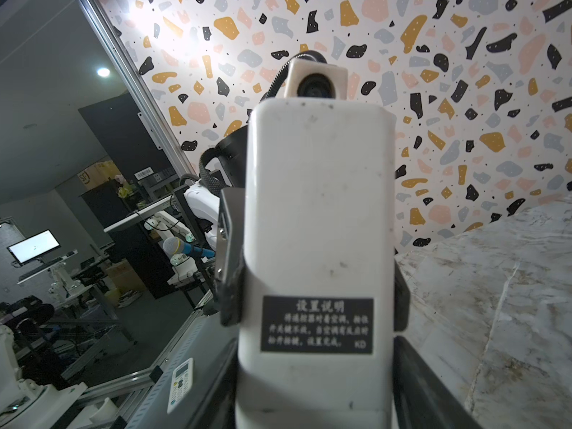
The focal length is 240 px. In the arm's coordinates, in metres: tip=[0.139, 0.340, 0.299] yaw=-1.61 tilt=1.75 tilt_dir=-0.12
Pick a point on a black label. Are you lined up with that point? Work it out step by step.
Black label: at (318, 326)
Going straight down, the gripper lands: below the picture
Error right in the picture ≈ 0.008 m
Error up in the picture ≈ -0.010 m, after correcting for the viewing angle (in raw pixels, the point is above the landing spot)
Picture right, in the arm's axes = (cos(yaw), sin(yaw)) = (cos(-1.61), sin(-1.61)) = (-0.039, -0.999)
Picture up, in the arm's axes = (-sin(yaw), cos(yaw)) = (0.999, -0.039)
Move = error right × picture right + error up × picture up = 0.008 × (-0.039, -0.999) + (-0.010) × (0.999, -0.039) = (-0.010, -0.008) m
Goal = tip + move = (0.139, 0.340) + (-0.010, -0.008) = (0.129, 0.332) m
Length of the move = √((-0.010)² + (-0.008)²) = 0.013 m
Lined up (within 0.02 m)? 0.013 < 0.02, so yes
